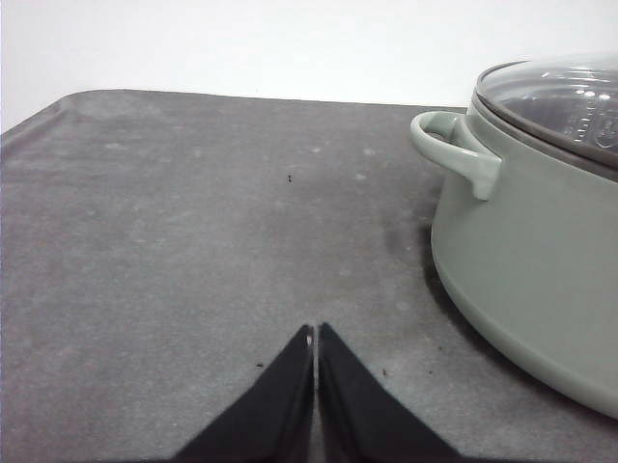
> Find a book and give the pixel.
This photo doesn't show any book.
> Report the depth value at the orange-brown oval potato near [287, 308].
I don't see any orange-brown oval potato in this image.
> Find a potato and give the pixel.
This photo doesn't show any potato.
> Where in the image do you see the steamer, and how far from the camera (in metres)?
[531, 222], 0.212 m
